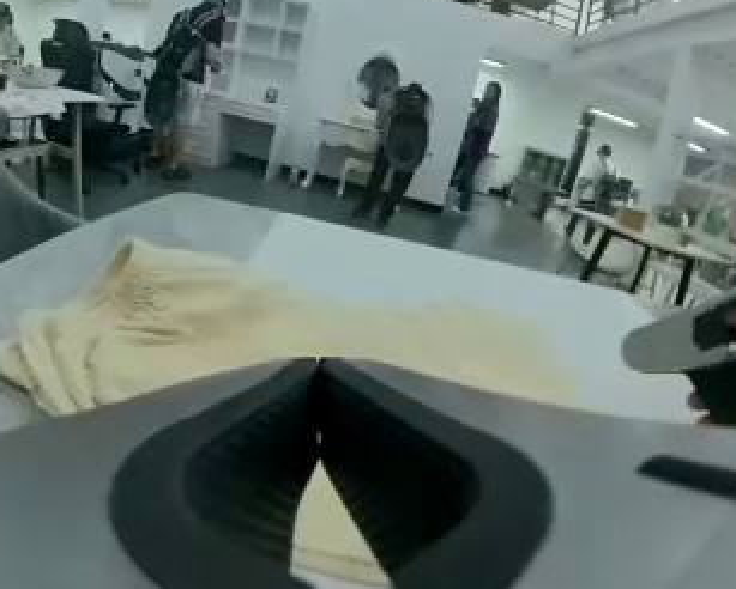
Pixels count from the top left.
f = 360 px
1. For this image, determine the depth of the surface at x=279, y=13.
Approx. 2.85 meters.
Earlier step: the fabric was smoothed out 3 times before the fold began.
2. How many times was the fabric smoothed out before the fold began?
3 times
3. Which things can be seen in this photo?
Gripper, yellow fabric, tables, people, office chair, shelves, round mirror
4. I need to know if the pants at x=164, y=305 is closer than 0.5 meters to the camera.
Yes.
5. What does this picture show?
A gripper is held over a white table with a pale yellow piece of fabric on it, in a large room with several people in the background.
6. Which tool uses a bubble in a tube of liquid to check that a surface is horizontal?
A spirit level
